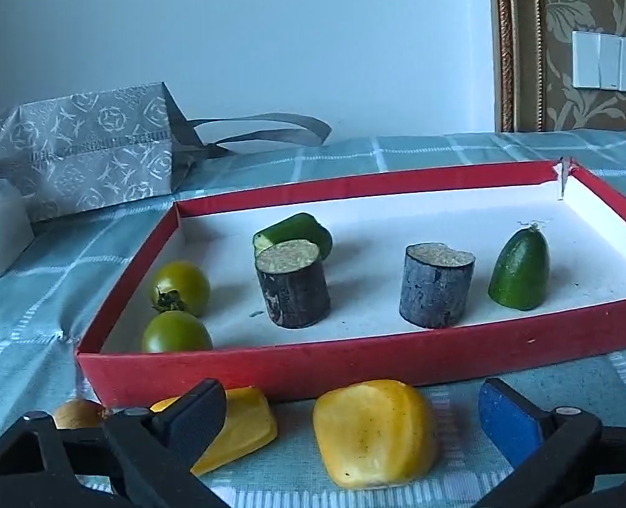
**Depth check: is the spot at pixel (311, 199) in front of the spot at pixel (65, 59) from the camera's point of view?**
Yes

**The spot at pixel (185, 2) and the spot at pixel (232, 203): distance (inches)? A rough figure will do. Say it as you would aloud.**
Nineteen inches

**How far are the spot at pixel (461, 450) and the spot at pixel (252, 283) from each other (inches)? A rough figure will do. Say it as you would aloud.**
Seven inches

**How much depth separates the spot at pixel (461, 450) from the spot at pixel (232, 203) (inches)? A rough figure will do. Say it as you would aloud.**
Eight inches

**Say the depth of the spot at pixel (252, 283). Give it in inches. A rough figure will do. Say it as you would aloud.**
Eleven inches

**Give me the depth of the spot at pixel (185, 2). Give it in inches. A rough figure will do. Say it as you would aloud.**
Twenty-five inches

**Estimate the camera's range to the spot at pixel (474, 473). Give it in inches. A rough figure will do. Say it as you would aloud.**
Six inches

